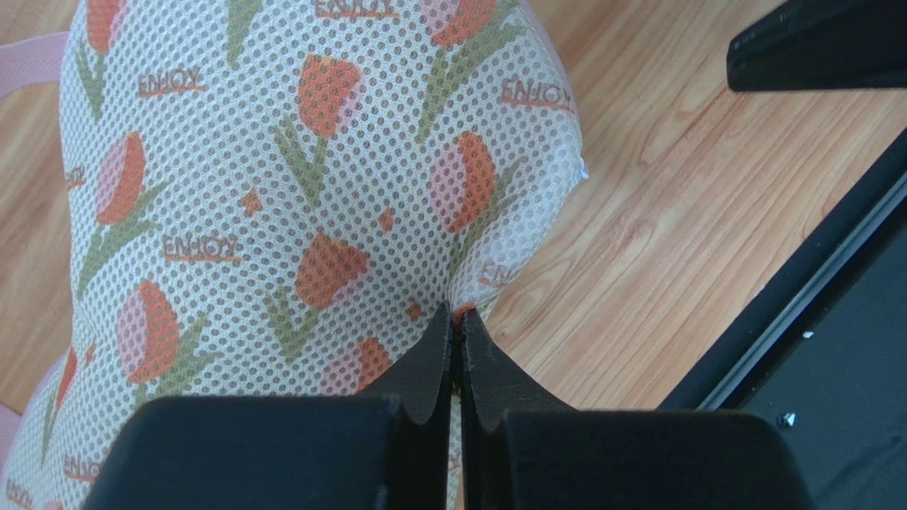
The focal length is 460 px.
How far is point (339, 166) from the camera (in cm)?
13.1
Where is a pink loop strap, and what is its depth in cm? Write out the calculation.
Location: (32, 55)
Endpoints: (27, 39), (38, 82)
Size in the image = sqrt((38 - 27)^2 + (82 - 39)^2) = 44 px
Real size ≈ 1.7 cm
Depth = focal length * real size / size in the image = 460 * 1.7 / 44 = 17.8 cm
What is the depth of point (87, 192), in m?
0.138
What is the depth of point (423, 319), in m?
0.147
